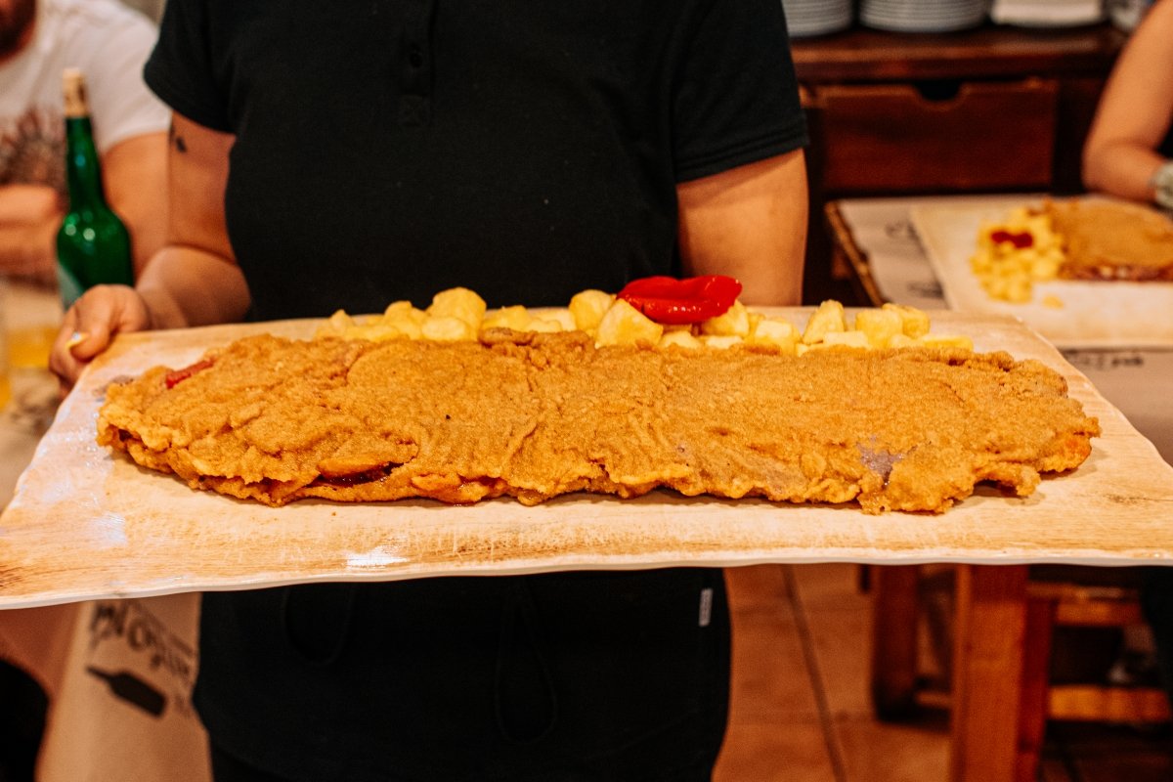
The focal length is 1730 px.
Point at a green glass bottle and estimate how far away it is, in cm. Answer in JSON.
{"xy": [88, 209], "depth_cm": 213.3}
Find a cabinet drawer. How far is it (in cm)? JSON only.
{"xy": [936, 135], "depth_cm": 279.3}
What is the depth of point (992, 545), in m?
1.426
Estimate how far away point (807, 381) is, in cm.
159.4
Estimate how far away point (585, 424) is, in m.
1.547
